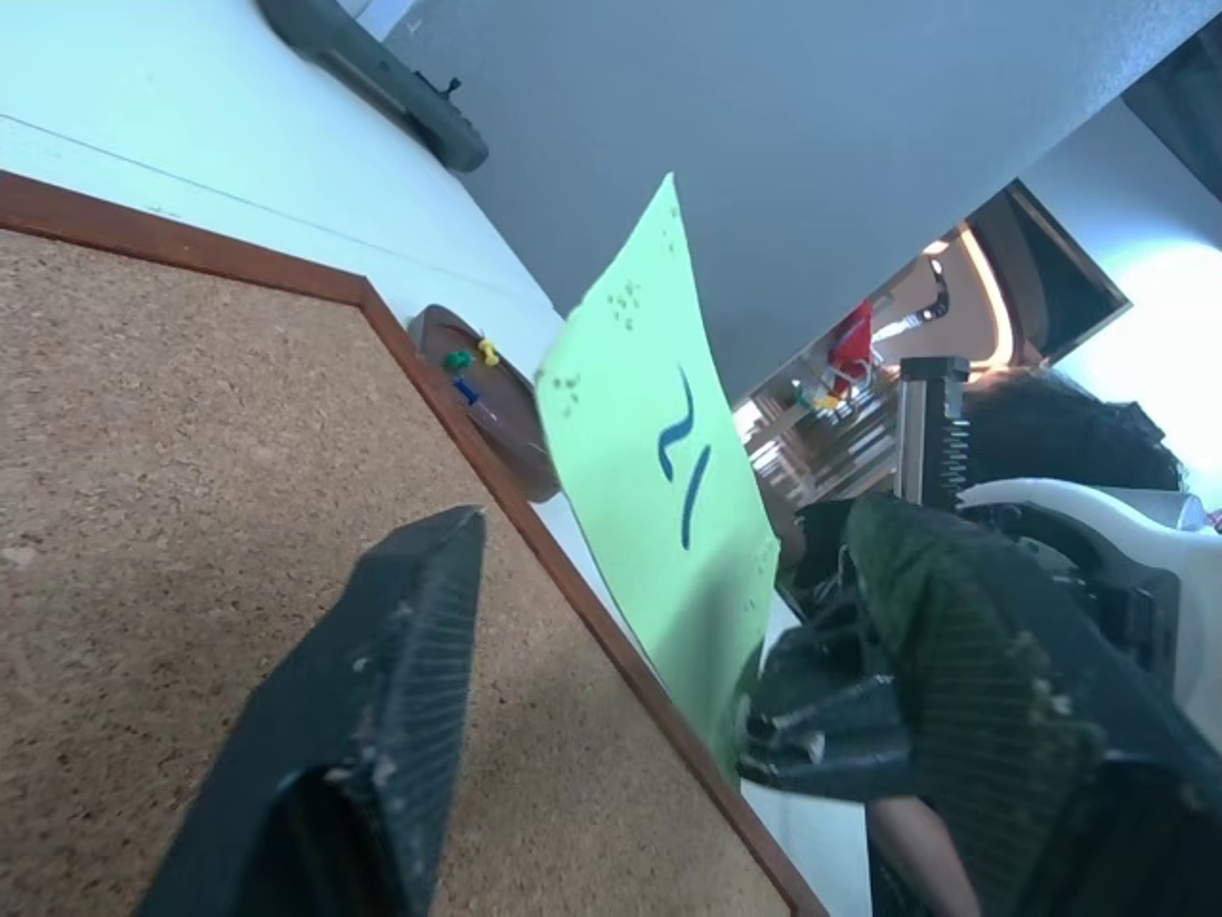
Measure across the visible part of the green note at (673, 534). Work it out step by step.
True size ≈ 6.7 cm
Edges: (600, 277), (733, 741)
Size in the image = √((733 − 600)² + (741 − 277)²) = 483 px
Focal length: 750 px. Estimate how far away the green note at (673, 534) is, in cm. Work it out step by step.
Distance = focal length × true size / size in the image = 750 × 6.7 / 483 = 10.4 cm
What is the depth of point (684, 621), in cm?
10.0
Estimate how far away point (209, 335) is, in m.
0.19
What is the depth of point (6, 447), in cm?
12.5
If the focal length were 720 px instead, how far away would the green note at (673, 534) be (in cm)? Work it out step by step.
Distance = focal length × true size / size in the image = 720 × 6.7 / 483 = 10.0 cm
